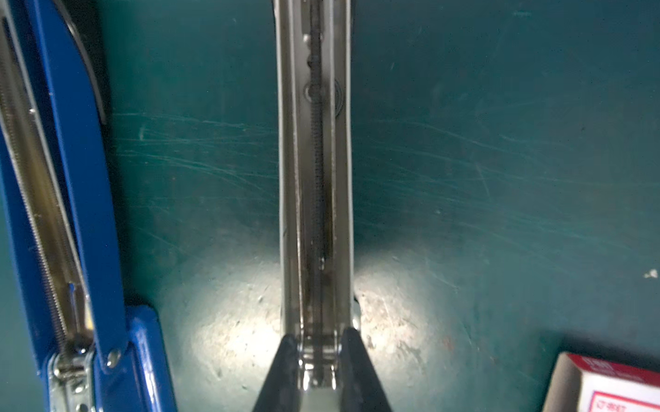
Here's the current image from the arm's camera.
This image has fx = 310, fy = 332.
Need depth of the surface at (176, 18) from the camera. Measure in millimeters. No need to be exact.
109 millimetres
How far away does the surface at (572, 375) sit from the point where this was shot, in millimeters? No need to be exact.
131 millimetres
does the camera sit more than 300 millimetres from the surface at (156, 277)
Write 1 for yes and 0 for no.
0
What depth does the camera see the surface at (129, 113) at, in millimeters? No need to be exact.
116 millimetres
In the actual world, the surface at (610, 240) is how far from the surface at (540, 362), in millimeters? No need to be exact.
53 millimetres
